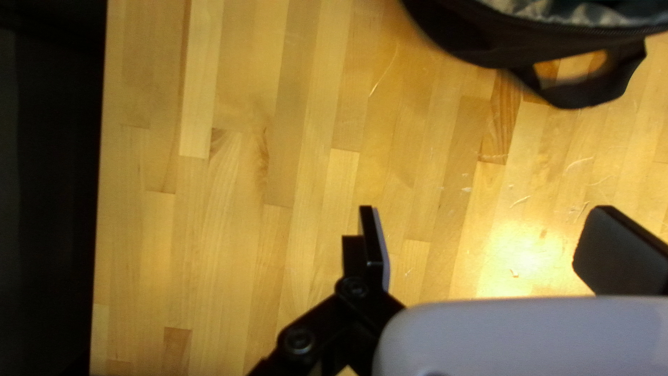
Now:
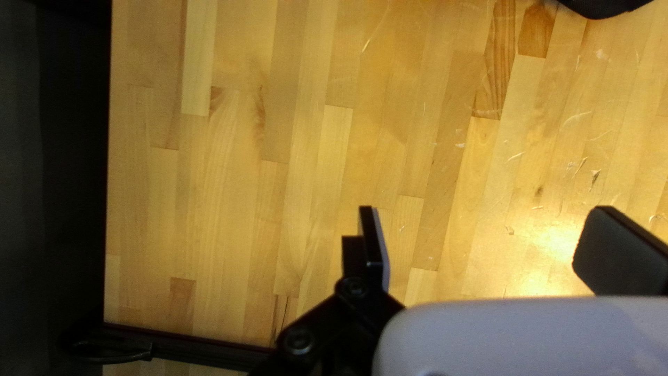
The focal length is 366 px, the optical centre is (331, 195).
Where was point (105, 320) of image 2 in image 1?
[92, 373]
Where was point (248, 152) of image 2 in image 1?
[250, 196]
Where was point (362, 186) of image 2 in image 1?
hidden
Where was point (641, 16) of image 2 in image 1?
[638, 67]
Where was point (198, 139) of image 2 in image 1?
[197, 182]
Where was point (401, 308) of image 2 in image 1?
on the gripper
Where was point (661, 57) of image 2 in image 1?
[657, 106]
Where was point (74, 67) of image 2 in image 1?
[55, 97]
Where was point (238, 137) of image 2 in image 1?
[239, 181]
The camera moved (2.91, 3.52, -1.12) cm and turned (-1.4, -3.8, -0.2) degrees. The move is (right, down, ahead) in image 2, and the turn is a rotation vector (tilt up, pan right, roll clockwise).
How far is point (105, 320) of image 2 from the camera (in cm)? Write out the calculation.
Same point in image 1: (92, 373)
Lens distortion: small
Corrected for the turn = (92, 373) rotated by (1.4, 3.8, 0.2) degrees = (127, 355)
Shift in y = 355 - 320 = 35 px
Pixels from centre = 355 - 195 = 160 px
Depth = (focal length * move down - pixels from centre * move ahead) / shift = (366 * 3.52 - 160 * (-1.12)) / 35 = (1288.32 - (-179.2)) / 35 = 1467.52 / 35 = 41.9 cm
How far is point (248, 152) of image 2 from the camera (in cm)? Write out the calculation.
Same point in image 1: (250, 196)
Lens distortion: small
Corrected for the turn = (250, 196) rotated by (1.4, 3.8, 0.2) degrees = (275, 187)
Shift in y = 187 - 152 = 35 px
Pixels from centre = 187 - 195 = -8 px
Depth = (focal length * move down - pixels from centre * move ahead) / shift = (366 * 3.52 - (-8) * (-1.12)) / 35 = (1288.32 - 8.96) / 35 = 1279.36 / 35 = 36.6 cm
